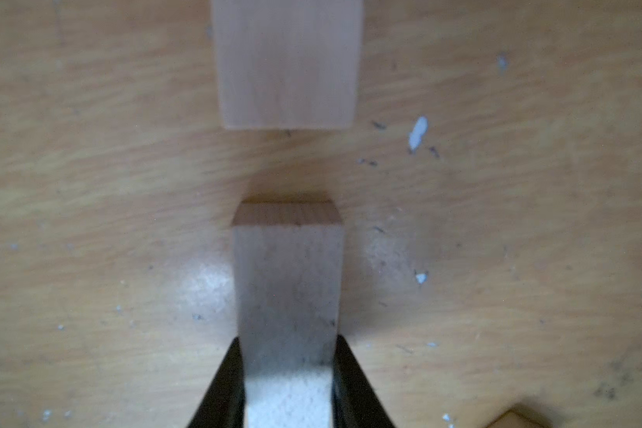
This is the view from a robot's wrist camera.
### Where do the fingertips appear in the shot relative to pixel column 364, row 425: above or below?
above

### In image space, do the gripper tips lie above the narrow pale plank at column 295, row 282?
no

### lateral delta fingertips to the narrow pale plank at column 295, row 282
right: 0.003 m

